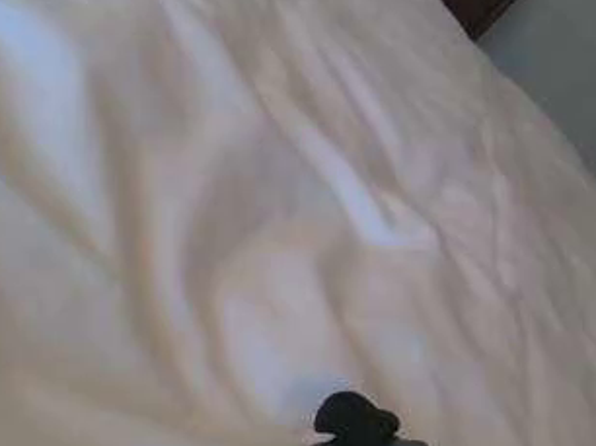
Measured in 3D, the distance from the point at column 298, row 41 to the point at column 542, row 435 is 32.2 centimetres.
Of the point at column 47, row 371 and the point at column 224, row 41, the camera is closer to the point at column 47, row 371.
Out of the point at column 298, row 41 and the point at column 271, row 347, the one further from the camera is the point at column 298, row 41.
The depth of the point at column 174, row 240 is 25.4 centimetres.
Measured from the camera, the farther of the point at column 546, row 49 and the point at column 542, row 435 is the point at column 546, row 49.
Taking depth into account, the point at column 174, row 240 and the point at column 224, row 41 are 16.3 centimetres apart.
